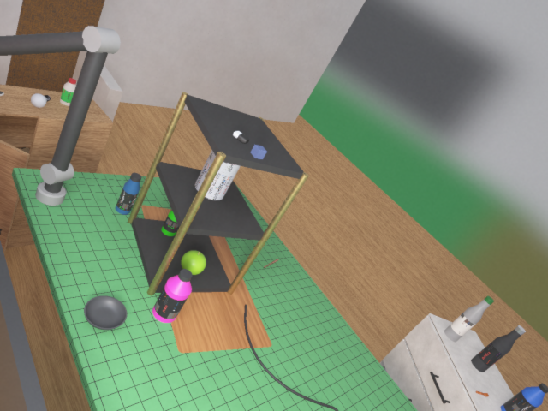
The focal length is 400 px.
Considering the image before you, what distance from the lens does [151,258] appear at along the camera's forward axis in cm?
110.3

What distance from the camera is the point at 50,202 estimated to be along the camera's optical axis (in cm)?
108.6

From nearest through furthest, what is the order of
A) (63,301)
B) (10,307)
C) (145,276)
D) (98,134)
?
(10,307) < (63,301) < (145,276) < (98,134)

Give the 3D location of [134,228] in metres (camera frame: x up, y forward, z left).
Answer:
(-0.066, 1.172, 0.406)

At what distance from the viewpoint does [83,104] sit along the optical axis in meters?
0.965

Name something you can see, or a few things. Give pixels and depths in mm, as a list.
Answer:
- bowl (105, 312): 913 mm
- bottle (173, 297): 934 mm

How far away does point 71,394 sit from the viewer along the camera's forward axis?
1.554 meters

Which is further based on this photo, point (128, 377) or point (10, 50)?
point (10, 50)

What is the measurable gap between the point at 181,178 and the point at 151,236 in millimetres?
209

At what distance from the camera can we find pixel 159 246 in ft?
3.796

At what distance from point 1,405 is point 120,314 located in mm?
348

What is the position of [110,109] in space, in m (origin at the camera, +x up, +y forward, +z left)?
(0.646, 2.693, 1.099)

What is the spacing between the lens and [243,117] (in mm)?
1091

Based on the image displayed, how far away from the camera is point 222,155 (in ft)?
2.730

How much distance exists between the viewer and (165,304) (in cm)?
94.8

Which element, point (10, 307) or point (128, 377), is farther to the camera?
point (128, 377)

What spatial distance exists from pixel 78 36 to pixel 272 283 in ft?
2.857

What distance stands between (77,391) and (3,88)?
1.250 meters
